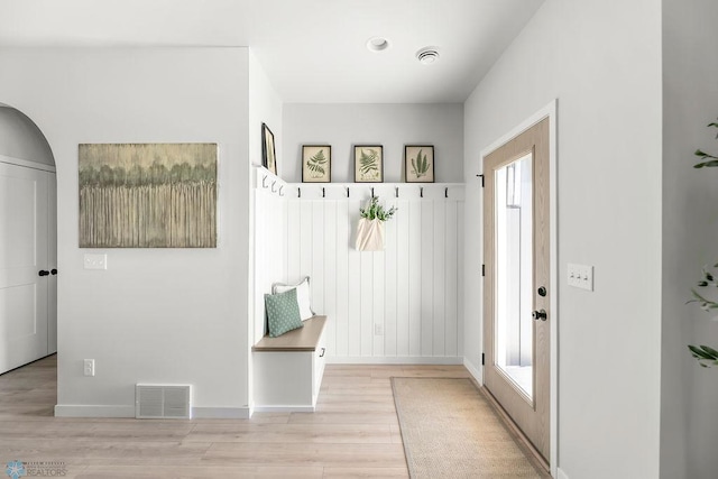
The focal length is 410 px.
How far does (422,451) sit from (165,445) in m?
1.55

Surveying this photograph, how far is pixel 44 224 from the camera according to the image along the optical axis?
4094mm

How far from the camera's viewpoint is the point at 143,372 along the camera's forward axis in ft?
9.40

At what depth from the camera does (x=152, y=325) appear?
2861 millimetres

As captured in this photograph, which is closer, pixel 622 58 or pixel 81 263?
pixel 622 58

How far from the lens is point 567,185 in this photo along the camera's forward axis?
6.68 feet

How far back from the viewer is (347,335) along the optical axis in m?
4.01

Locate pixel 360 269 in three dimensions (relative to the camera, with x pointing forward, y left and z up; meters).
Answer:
(3.99, -0.02, -0.30)

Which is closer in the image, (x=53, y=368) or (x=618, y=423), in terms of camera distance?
(x=618, y=423)

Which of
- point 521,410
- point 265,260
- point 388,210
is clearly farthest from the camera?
point 388,210

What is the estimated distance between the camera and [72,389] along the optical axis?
2.88m

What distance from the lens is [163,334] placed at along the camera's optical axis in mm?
2863

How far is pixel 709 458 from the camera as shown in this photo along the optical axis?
4.72 feet

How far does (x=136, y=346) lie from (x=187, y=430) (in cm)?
69

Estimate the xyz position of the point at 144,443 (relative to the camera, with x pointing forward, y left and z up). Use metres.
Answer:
(2.51, 1.32, -1.25)

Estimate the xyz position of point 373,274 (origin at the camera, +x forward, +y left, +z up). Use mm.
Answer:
(3994, -137, -340)

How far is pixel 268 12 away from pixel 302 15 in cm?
20

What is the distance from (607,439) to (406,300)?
2.36m

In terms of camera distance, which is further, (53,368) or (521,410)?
(53,368)

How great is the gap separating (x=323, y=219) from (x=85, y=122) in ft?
6.63

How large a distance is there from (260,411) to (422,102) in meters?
3.09

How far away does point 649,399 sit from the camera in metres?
1.47

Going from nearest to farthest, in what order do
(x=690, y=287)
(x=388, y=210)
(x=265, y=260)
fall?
(x=690, y=287) → (x=265, y=260) → (x=388, y=210)
